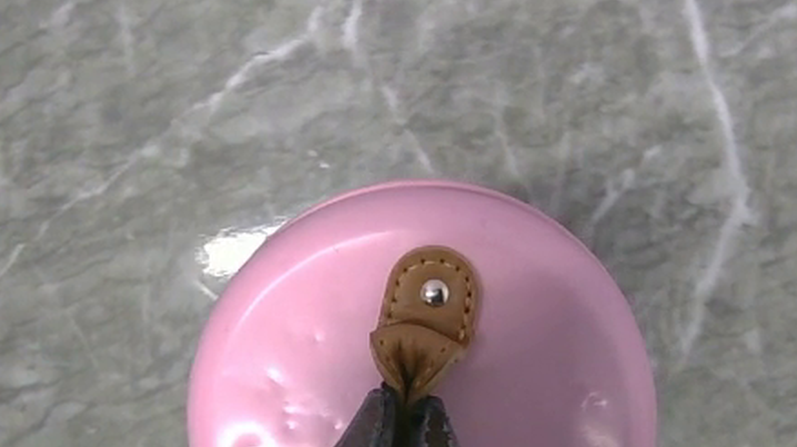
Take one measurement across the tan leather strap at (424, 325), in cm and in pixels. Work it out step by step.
Actual size: about 2.0 cm
Endpoints: (380, 312), (471, 339)
Size in pixels = sqrt((471 - 380)^2 + (339 - 312)^2) = 95 px
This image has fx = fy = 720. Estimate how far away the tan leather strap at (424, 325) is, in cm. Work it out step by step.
Depth = focal length * actual size / size in pixels = 720 * 2.0 / 95 = 15.2 cm
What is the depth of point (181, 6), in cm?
29.7
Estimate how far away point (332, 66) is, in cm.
30.0
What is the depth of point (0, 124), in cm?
30.5
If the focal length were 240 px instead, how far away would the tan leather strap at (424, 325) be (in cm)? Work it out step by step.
Depth = focal length * actual size / size in pixels = 240 * 2.0 / 95 = 5.1 cm
